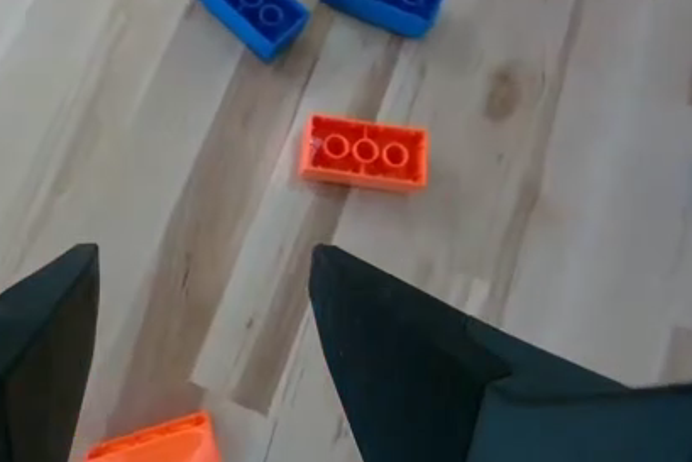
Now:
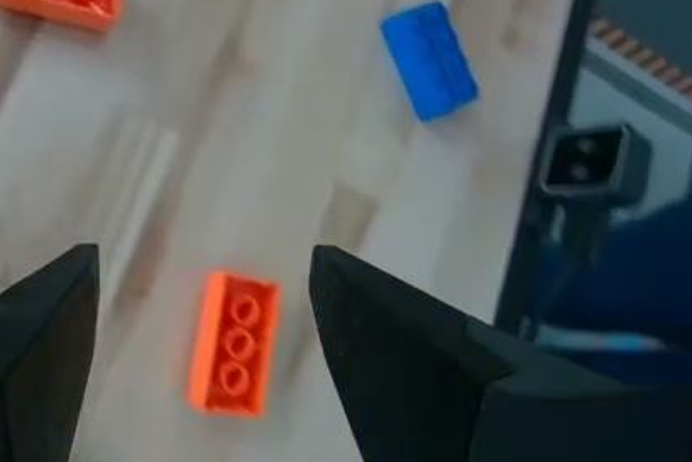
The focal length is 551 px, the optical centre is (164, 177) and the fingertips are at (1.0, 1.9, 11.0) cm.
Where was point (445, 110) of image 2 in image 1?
out of view
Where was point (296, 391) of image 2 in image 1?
out of view
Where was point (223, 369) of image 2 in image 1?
out of view
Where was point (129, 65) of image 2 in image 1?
[432, 221]
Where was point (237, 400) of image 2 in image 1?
out of view
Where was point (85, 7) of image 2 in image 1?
[395, 178]
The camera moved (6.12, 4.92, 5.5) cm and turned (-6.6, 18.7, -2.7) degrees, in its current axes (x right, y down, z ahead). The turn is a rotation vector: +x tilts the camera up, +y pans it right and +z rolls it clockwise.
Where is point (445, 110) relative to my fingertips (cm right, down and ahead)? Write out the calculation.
Match in image 1: out of view, so can't triangulate
Depth by eye ≈ 31.7 cm
Right of the camera = (x − centre x) × depth / focal length = (445 − 164) × 31.7 / 551 = 16.2 cm
Down from the camera = (y − centre y) × depth / focal length = (110 − 177) × 31.7 / 551 = -3.9 cm
Offset = (right, down, depth) − fingertips = (16.2, -3.9, 31.7) − (1.0, 1.9, 11.0) = (15.2, -5.8, 20.7) cm
Between the fingers? no
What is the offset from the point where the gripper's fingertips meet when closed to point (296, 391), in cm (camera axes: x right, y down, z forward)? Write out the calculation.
Match in image 1: out of view, so can't triangulate
Depth by eye ≈ 28.8 cm
Right of the camera ≈ 7.0 cm
Down from the camera ≈ 11.3 cm
Offset = (right, down, depth) − fingertips = (7.0, 11.3, 28.8) − (1.0, 1.9, 11.0) = (6.0, 9.4, 17.8) cm
Between the fingers? no
